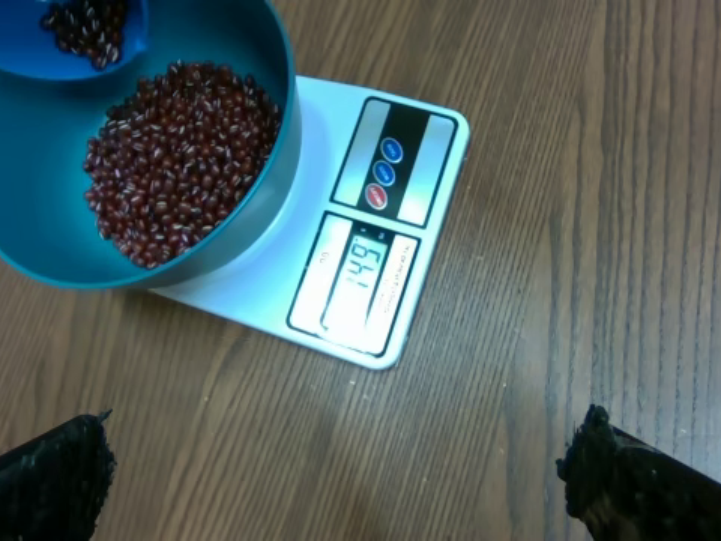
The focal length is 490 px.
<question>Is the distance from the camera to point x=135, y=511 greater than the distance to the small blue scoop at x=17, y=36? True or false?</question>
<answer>True.</answer>
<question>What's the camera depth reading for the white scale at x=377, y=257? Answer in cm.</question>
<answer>~26.6 centimeters.</answer>
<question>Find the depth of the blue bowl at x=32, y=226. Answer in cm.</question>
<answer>~23.8 centimeters.</answer>
